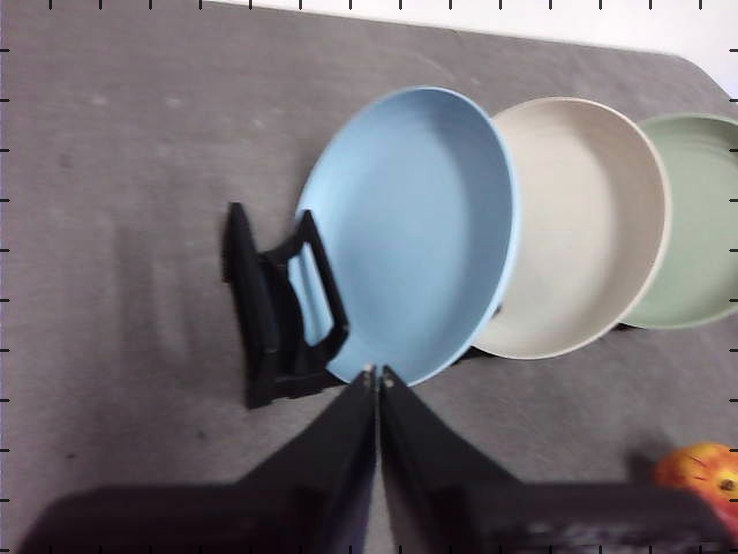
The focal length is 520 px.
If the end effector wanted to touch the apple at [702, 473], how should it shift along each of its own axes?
Right by 9.1 inches, then down by 7.5 inches, then forward by 7.3 inches
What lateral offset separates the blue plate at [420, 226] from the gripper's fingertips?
Right by 1.2 inches
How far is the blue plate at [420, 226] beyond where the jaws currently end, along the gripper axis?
9.4 inches
